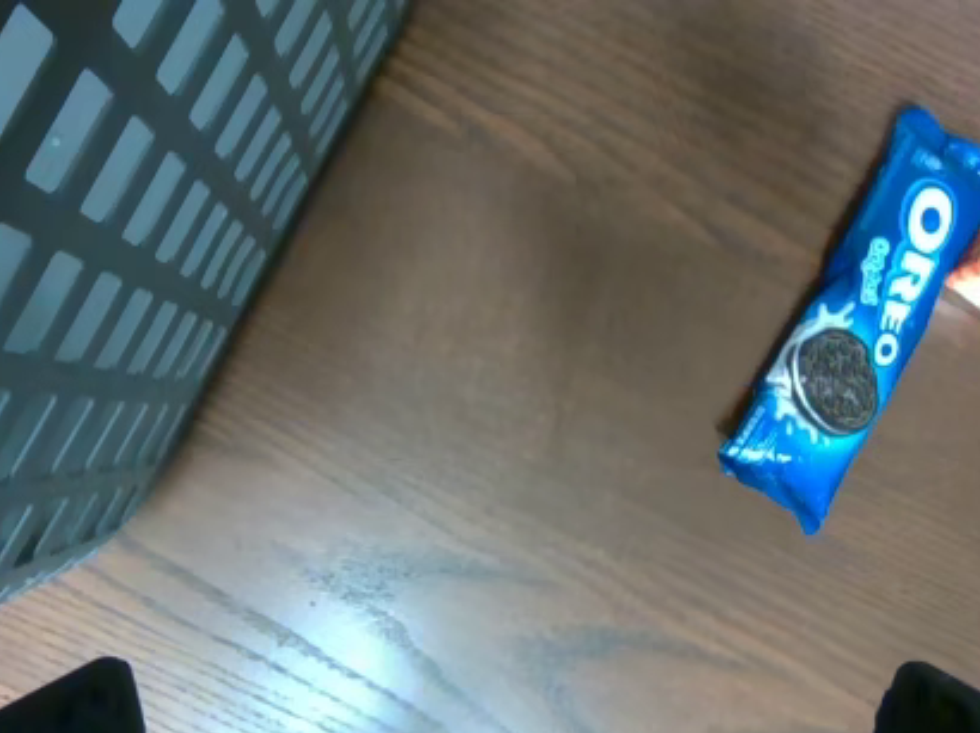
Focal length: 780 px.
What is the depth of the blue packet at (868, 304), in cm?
36.9
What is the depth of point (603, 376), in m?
0.371
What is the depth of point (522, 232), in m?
0.374
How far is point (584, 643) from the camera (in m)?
0.366
